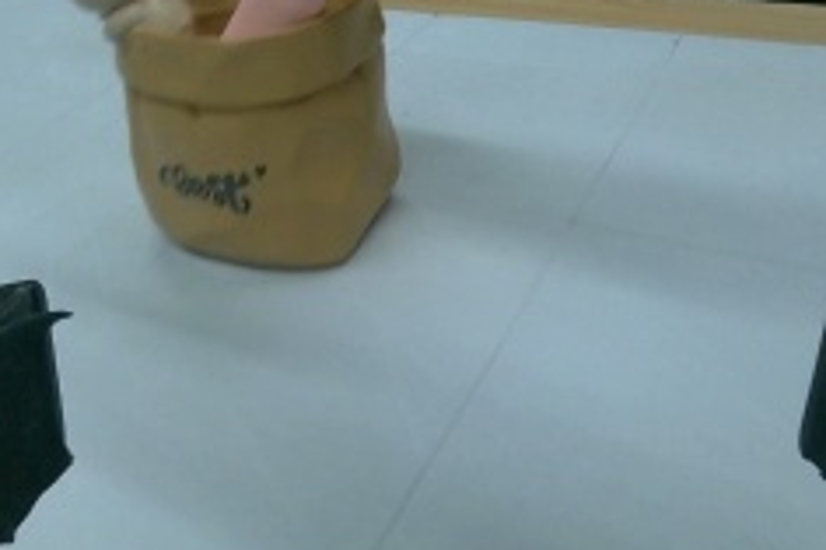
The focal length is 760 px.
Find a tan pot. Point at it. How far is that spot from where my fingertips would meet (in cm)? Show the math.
Where the fingertips would meet: at (426, 331), depth ≈ 11.2 cm
Tan pot: at (260, 127), depth ≈ 20.5 cm
Ahead = object depth - fingertip depth = 20.5 - 11.2 = 9.3 cm
Right of the fingertips ≈ -3.7 cm
Down from the fingertips ≈ -4.9 cm
Total distance = sqrt(ahead^2 + right^2 + down^2) = sqrt(9.3^2 + (-3.7)^2 + (-4.9)^2) = 11.1 cm
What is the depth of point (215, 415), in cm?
19.6
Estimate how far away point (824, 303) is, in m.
0.20
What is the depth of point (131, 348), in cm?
22.0
